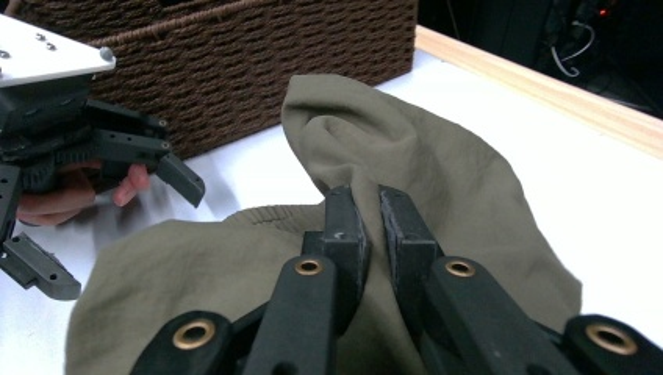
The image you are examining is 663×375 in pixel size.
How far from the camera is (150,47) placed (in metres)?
0.266

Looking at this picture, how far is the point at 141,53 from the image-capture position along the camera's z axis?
0.869 feet

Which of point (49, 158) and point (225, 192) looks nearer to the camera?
point (49, 158)

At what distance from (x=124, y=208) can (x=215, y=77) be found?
142 millimetres

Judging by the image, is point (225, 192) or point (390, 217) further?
point (225, 192)

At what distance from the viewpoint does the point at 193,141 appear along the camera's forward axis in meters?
0.327

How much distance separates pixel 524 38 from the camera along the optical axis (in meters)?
1.247

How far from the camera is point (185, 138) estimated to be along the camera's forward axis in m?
0.321

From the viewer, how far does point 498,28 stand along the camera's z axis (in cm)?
132.0

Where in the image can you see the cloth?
[438,174]

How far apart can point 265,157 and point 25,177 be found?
17.7 cm

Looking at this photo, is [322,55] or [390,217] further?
[322,55]

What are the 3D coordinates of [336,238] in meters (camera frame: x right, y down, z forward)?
(0.001, 0.012, 0.078)

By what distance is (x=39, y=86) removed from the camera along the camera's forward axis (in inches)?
7.41

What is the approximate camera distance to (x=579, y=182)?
0.268m

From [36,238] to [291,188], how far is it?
219 mm

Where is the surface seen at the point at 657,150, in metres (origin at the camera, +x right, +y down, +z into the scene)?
(0.301, -0.034, 0.312)

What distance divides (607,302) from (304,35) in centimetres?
30.9
